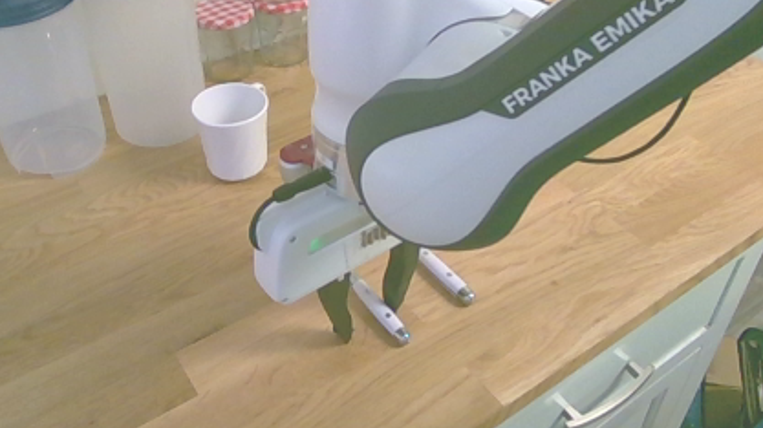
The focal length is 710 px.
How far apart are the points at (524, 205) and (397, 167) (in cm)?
6.3
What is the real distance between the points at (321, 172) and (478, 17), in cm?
16.0
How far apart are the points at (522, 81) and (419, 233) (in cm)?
9.8
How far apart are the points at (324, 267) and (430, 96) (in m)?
0.229
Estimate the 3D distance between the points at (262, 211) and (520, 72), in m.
0.230
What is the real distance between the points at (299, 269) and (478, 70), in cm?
24.1
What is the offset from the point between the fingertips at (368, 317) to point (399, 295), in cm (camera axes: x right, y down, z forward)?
2.8, -2.0, 0.0
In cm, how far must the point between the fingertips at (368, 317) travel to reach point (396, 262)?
5.9
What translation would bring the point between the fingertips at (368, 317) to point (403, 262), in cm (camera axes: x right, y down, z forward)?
2.9, -5.3, -2.7
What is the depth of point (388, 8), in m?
0.413
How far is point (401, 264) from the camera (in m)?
0.610
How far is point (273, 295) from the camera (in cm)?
51.2
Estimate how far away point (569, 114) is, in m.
0.308
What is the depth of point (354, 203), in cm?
51.2
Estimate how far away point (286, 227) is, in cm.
48.5
